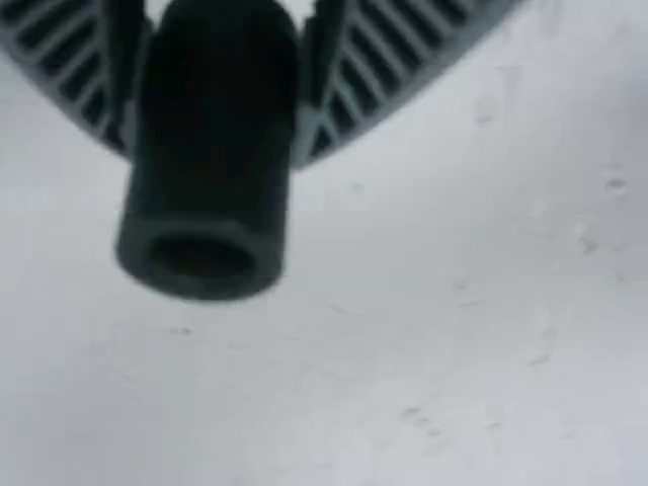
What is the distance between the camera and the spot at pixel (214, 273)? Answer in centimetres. 6.1
